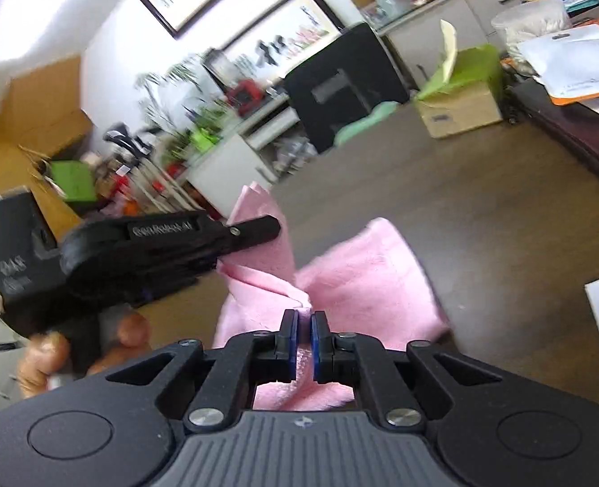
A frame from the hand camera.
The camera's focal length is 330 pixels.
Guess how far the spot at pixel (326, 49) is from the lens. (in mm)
About 954 mm
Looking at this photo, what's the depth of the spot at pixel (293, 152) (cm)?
About 161.2 cm
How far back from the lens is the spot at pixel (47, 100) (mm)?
About 1653 mm
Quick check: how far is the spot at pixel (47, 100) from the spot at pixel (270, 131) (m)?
About 1.674 m
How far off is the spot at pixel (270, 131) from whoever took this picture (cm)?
About 155.6 cm
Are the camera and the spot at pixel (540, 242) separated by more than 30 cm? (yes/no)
No
